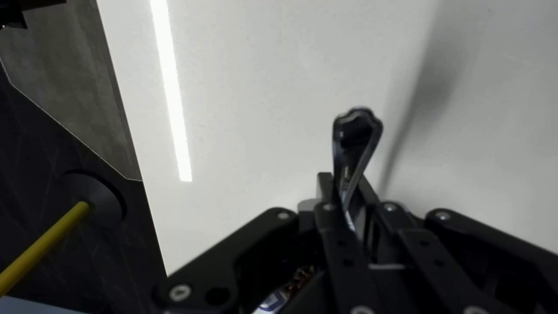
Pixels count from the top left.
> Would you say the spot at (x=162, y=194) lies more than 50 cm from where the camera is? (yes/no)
no
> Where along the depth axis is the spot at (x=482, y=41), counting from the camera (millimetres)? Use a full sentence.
The depth of the spot at (x=482, y=41) is 167 mm.
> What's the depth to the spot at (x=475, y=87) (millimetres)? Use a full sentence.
In this image, the depth of the spot at (x=475, y=87) is roughly 181 mm.
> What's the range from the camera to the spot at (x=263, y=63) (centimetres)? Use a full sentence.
The range from the camera to the spot at (x=263, y=63) is 19.6 cm.
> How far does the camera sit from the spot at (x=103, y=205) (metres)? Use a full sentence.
From the viewpoint of this photo, the spot at (x=103, y=205) is 1.590 m away.
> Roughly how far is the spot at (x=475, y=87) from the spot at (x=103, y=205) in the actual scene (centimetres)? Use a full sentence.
The spot at (x=103, y=205) lies at a distance from the spot at (x=475, y=87) of about 174.3 cm.
